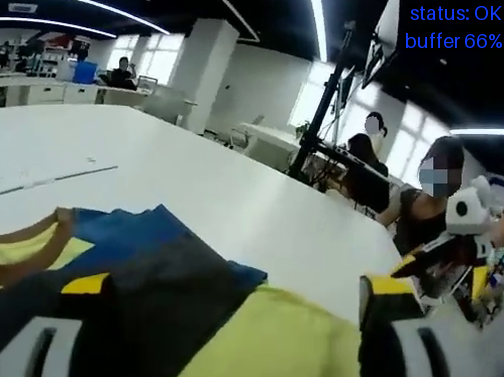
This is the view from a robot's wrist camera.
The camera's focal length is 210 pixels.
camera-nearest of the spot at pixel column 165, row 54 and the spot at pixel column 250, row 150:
The spot at pixel column 250, row 150
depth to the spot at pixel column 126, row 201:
0.7 feet
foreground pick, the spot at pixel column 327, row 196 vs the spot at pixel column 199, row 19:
The spot at pixel column 327, row 196
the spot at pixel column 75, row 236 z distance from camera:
0.4 feet
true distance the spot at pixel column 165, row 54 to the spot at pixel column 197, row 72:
6.6 feet
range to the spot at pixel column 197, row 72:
11.4 feet
